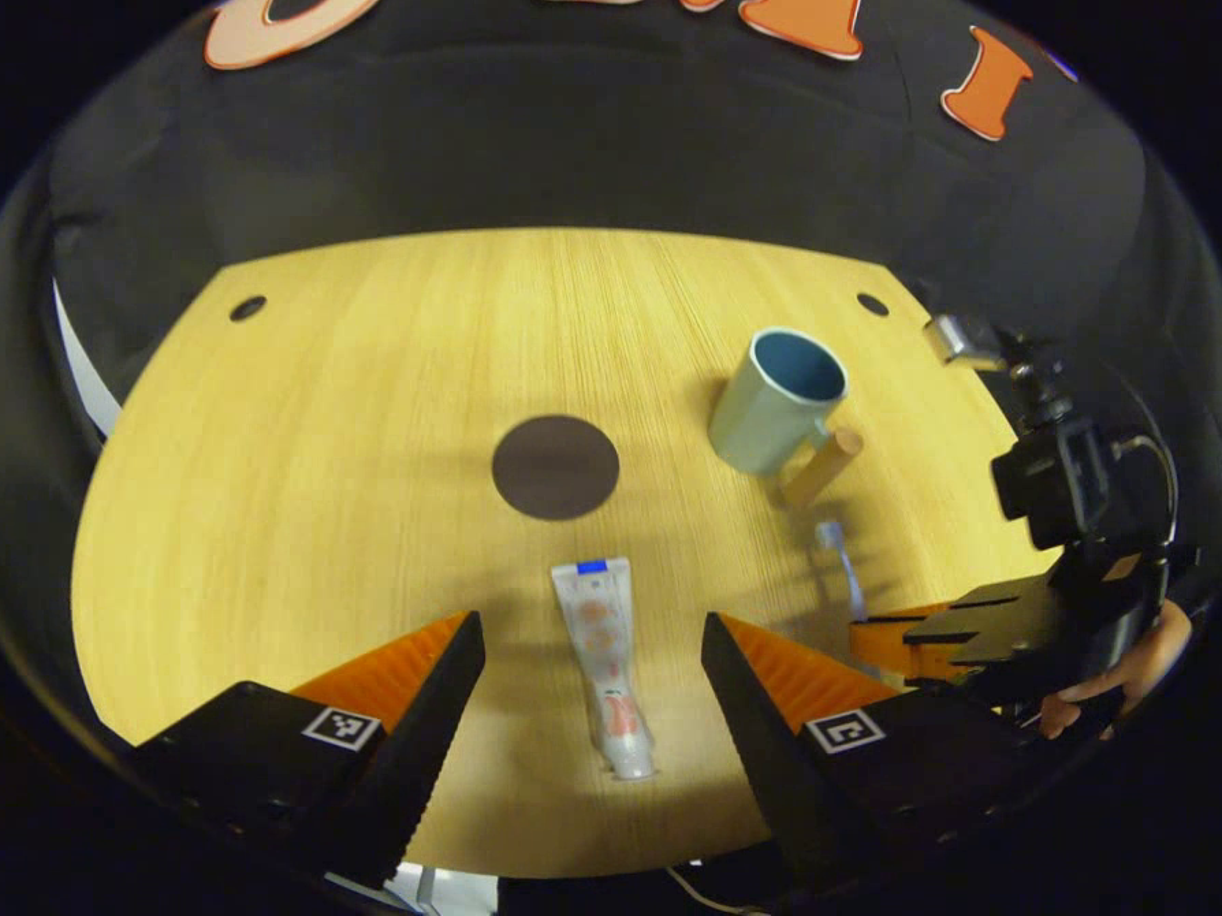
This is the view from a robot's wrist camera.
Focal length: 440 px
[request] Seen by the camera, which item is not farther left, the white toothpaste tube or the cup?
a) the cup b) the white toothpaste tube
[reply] a)
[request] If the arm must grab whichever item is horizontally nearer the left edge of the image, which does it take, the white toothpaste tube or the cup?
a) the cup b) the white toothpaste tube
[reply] b)
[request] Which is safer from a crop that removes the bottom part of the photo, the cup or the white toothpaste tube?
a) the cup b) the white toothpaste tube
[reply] a)
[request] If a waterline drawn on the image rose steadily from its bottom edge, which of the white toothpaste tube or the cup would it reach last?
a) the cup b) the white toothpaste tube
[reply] a)
